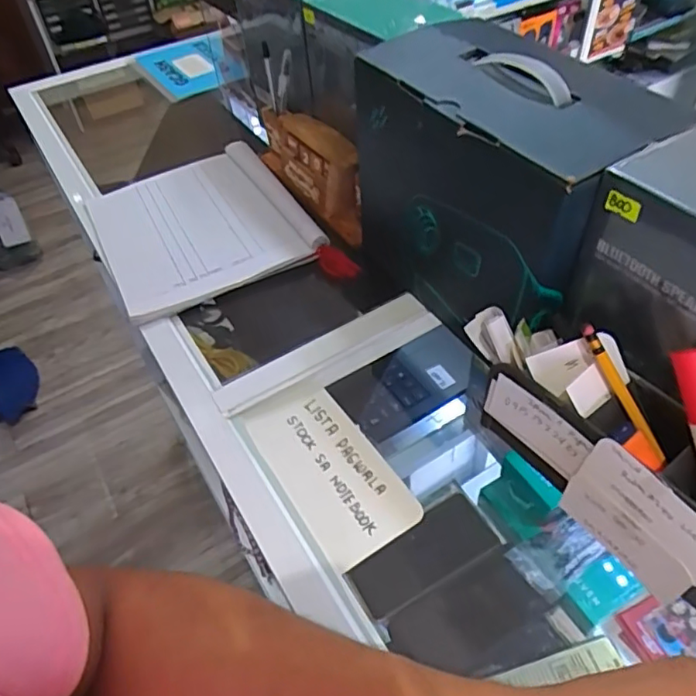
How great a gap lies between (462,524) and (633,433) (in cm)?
63.9

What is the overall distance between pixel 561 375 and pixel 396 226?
22.9 centimetres

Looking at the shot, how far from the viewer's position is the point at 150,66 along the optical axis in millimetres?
956

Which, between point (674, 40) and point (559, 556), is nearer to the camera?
point (559, 556)

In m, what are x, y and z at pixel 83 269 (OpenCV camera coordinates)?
(-0.934, -0.277, 2.033)

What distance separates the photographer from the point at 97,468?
5.449 feet

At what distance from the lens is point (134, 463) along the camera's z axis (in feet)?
5.52

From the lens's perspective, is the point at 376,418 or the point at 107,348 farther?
the point at 107,348

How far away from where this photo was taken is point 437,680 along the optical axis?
269 mm

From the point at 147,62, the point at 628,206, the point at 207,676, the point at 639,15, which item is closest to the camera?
the point at 207,676

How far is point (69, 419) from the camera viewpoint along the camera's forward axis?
1.71 metres

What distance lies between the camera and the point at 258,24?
100.3cm

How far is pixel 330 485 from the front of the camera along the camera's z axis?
0.45 m

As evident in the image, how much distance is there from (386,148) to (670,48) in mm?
2389

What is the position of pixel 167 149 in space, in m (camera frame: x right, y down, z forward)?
(-0.375, -0.414, 1.191)

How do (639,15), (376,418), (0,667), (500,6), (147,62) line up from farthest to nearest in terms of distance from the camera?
1. (639,15)
2. (500,6)
3. (147,62)
4. (376,418)
5. (0,667)

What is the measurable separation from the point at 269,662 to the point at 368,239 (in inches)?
16.39

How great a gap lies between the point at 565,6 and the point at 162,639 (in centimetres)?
212.8

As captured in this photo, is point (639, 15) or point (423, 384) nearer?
point (423, 384)

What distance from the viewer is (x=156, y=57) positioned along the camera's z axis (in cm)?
93.2

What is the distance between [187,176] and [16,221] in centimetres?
151.8

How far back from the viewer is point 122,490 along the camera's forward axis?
160.9cm

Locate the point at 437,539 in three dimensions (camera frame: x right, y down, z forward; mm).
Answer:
(149, 317, 955)
